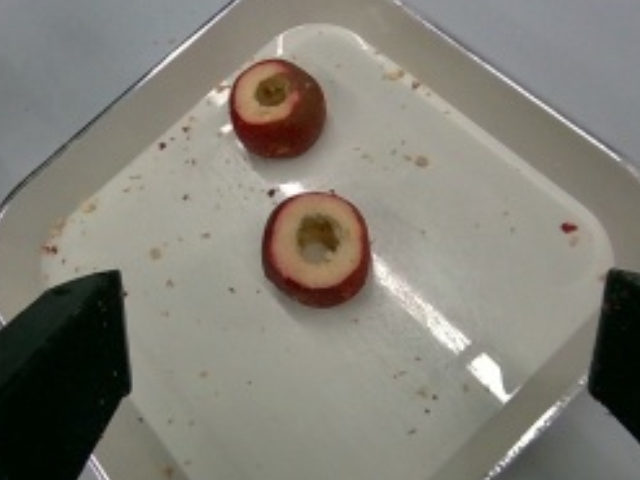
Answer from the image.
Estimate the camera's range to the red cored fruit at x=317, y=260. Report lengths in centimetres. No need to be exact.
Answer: 15
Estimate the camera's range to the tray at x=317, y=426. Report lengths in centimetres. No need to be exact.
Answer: 15
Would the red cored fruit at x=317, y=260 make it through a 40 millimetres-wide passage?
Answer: Yep
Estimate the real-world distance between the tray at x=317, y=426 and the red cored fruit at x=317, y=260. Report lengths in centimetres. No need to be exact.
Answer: 4
